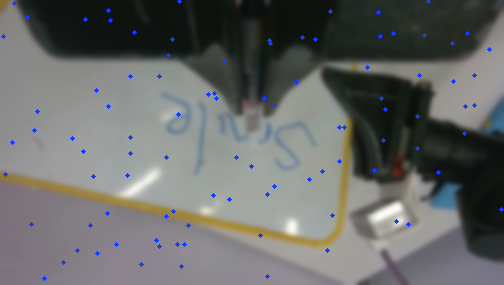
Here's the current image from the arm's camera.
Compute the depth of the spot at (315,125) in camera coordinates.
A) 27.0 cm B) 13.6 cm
A) 27.0 cm
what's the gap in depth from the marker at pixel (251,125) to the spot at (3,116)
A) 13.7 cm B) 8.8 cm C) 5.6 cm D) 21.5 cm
C) 5.6 cm
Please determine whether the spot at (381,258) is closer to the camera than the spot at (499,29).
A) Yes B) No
B) No
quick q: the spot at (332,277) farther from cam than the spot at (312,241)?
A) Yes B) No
A) Yes
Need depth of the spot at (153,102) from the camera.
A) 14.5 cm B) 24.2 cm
B) 24.2 cm
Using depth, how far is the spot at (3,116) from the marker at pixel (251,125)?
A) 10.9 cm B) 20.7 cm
B) 20.7 cm
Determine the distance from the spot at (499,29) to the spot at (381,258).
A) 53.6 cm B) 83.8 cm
A) 53.6 cm
